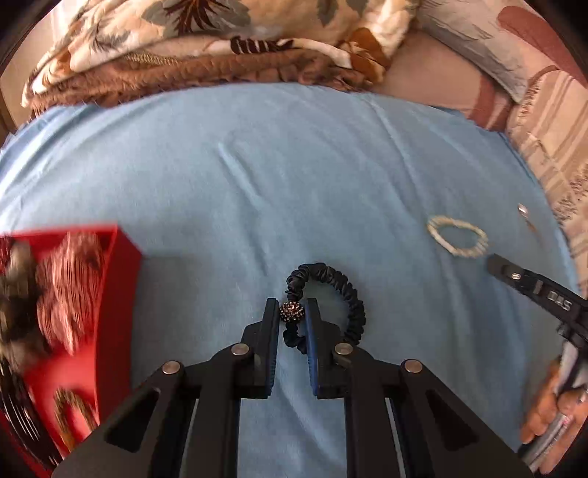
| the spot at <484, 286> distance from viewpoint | 15 cm |
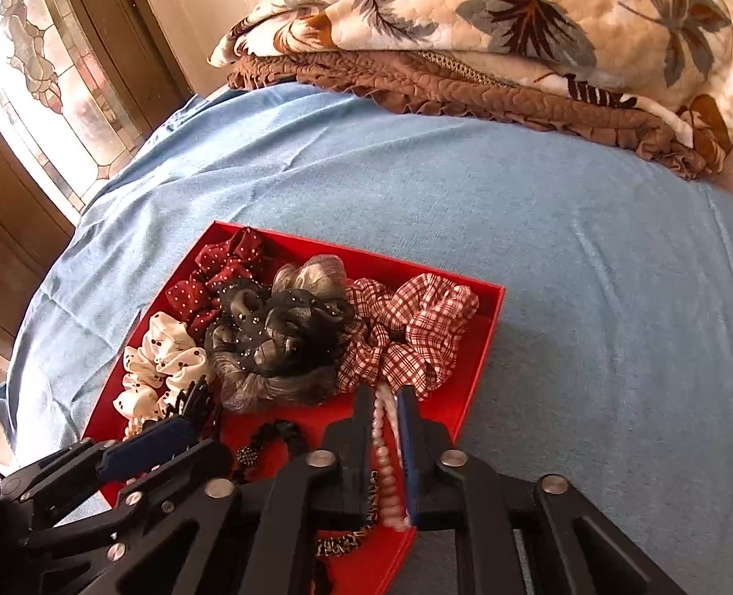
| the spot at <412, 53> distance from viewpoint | 32 cm |
